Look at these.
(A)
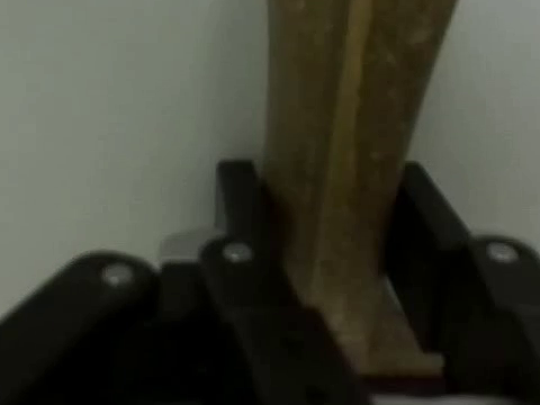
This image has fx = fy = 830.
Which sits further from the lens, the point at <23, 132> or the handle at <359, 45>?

The point at <23, 132>

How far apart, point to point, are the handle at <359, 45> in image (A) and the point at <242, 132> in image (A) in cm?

4.1 cm

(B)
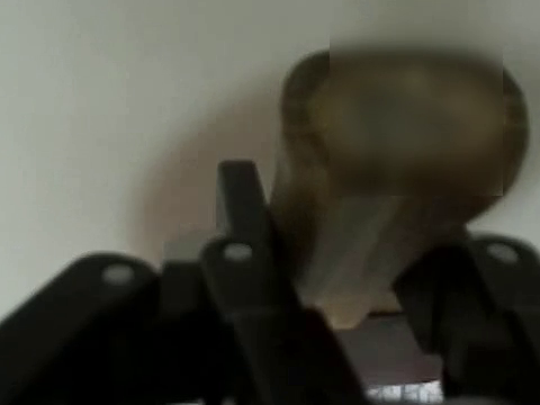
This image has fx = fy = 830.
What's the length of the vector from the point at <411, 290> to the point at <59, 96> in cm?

14.2 cm

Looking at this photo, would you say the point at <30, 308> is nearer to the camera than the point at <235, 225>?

Yes

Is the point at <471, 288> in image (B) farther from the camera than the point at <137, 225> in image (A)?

No

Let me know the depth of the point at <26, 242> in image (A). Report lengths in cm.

17.2 cm

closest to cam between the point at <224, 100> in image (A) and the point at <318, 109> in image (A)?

The point at <318, 109> in image (A)

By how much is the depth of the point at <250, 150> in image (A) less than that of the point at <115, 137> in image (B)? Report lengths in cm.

10.7 cm

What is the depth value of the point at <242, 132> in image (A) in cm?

16.5 cm

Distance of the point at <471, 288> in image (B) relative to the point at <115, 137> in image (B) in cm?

17.1 cm

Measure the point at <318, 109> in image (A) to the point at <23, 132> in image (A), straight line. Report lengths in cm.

6.0 cm

